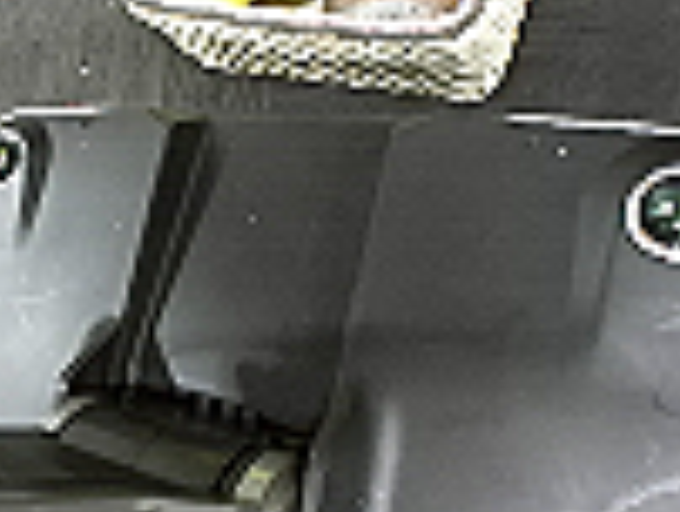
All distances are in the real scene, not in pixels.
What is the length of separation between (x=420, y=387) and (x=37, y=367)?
1.058 feet

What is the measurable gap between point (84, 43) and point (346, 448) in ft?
2.461

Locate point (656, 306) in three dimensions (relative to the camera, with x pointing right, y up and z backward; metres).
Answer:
(0.176, -0.029, -0.360)

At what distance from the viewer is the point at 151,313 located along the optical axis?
0.470 m

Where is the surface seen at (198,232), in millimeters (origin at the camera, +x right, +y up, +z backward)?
(-121, 20, -490)

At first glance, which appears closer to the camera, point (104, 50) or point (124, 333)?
point (124, 333)

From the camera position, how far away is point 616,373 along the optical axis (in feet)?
1.187

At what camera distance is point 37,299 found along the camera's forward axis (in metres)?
0.486

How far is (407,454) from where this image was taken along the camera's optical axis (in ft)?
1.244

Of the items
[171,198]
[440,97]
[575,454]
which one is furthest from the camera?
[440,97]

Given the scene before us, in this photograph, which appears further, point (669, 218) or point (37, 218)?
point (37, 218)

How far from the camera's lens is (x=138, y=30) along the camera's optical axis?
819 millimetres

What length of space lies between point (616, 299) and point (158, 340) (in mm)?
326

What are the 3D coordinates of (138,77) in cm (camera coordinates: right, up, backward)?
(-28.9, 25.7, -81.2)

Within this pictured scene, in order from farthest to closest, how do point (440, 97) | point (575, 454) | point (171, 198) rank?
point (440, 97) → point (171, 198) → point (575, 454)

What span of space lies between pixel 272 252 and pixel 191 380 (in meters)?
0.120

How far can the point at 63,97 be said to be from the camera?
85.1 centimetres

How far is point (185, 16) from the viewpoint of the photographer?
60.0 centimetres

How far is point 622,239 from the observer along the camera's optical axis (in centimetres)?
36.9

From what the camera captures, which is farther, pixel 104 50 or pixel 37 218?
pixel 104 50

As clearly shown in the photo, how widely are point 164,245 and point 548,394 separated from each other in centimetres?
30.7

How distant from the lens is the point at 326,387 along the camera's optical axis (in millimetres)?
418

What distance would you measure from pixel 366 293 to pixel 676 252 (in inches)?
7.23
